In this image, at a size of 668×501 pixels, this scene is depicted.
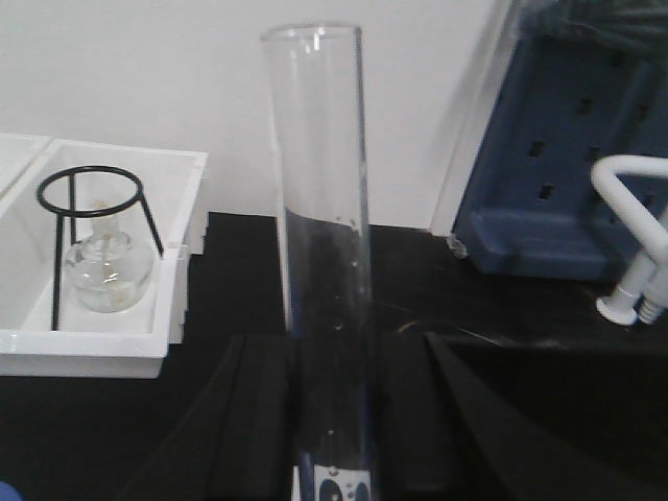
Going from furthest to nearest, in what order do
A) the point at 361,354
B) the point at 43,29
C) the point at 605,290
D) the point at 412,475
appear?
the point at 605,290
the point at 43,29
the point at 361,354
the point at 412,475

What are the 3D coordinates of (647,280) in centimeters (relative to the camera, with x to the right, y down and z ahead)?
(32.9, 4.6, 55.7)

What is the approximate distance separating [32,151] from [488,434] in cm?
54.7

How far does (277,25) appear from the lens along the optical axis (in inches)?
21.22

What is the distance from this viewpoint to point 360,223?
0.102 m

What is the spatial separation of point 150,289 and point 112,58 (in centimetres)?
24.8

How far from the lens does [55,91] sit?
56.6 centimetres

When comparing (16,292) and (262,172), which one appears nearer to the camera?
(16,292)

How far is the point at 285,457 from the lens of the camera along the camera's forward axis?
7.9 centimetres

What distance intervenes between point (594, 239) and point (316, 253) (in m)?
0.617

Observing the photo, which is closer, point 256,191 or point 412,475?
point 412,475

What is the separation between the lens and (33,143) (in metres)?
0.529

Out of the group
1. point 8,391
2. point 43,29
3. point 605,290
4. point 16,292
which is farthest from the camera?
point 605,290

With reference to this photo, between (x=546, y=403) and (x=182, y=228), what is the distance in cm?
39.6

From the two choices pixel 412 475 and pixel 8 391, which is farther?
pixel 8 391

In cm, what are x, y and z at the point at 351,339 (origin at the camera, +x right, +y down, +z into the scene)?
(0.3, 2.0, 10.1)

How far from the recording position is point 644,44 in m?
0.489

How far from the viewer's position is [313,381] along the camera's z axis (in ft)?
0.328

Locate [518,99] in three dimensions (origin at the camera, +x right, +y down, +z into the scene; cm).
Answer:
(19.8, -15.0, 57.0)

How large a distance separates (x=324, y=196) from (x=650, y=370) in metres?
0.583

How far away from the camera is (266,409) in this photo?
84 mm

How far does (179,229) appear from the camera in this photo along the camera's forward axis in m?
0.432

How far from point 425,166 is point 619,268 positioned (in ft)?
0.822
